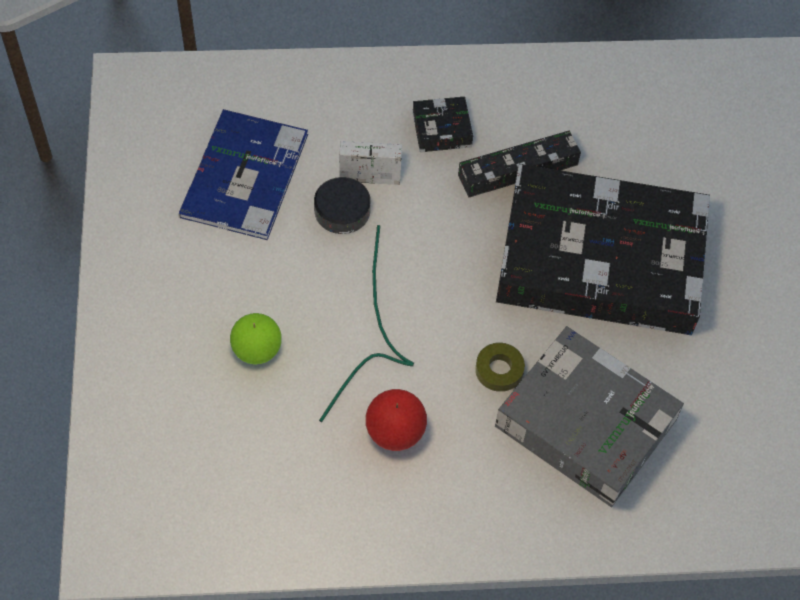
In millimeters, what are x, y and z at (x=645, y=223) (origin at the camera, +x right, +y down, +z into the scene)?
(361, -112, 2120)

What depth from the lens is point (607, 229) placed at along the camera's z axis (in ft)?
6.932

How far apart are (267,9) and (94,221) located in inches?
54.52

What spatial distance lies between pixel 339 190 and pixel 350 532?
1.735 ft

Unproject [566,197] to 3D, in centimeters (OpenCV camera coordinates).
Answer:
(24.7, -15.2, 213.9)

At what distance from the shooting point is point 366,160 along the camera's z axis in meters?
2.158

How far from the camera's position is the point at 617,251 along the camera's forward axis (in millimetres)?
2094

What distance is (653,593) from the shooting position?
272.3 cm

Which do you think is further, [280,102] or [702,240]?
[280,102]

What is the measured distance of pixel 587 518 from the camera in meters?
1.946

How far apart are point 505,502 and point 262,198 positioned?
0.595 m

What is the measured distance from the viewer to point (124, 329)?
206.9cm

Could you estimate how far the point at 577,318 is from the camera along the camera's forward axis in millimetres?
2102

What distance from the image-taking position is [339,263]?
2.136 metres

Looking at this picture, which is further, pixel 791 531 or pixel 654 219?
pixel 654 219

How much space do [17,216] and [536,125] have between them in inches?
52.32

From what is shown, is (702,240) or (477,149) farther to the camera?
(477,149)
